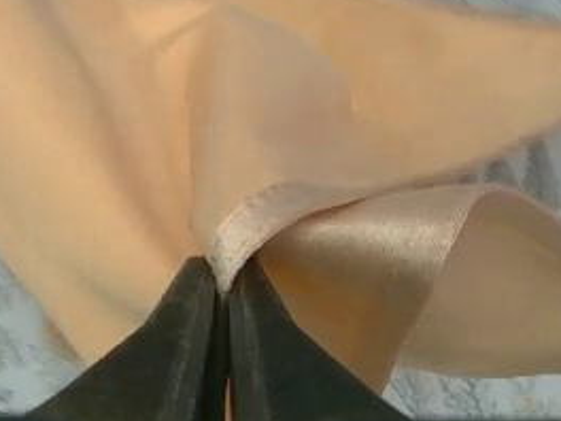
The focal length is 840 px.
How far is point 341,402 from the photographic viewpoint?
8.4cm

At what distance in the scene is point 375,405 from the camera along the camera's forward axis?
85mm

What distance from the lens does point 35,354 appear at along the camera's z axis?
0.50 meters

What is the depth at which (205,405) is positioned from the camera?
0.274ft

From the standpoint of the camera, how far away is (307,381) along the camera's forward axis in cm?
9.0

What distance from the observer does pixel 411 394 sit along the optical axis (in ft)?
1.40
